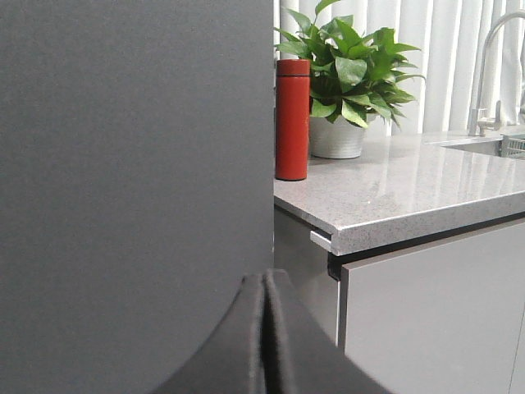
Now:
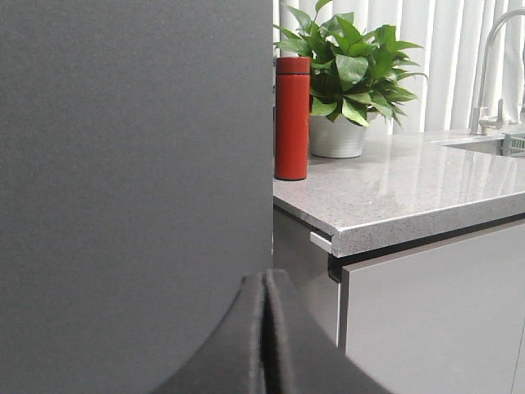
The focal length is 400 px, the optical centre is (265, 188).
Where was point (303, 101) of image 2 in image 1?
[303, 102]
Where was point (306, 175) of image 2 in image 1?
[306, 175]
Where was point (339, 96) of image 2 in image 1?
[338, 98]
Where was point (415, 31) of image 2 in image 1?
[413, 32]
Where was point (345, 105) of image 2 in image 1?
[345, 106]
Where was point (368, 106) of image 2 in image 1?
[367, 107]
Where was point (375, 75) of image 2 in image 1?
[374, 77]
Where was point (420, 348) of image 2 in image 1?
[418, 345]
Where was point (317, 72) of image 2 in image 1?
[316, 74]
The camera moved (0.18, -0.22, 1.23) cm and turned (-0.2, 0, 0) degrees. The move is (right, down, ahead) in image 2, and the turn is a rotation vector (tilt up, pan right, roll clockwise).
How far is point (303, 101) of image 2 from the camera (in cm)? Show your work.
In image 1: (303, 102)
Lens distortion: small
Corrected for the turn = (303, 102) rotated by (0.2, 0, 0) degrees = (303, 101)
Disparity in x = 303 - 303 = 0 px, too small to triangulate
Depth by eye ≈ 74.3 cm
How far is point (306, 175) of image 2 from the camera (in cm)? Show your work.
In image 1: (306, 175)
Lens distortion: small
Corrected for the turn = (306, 175) rotated by (0.2, 0, 0) degrees = (306, 174)
Disparity in y = 174 - 175 = -1 px, too small to triangulate
Depth by eye ≈ 82.0 cm
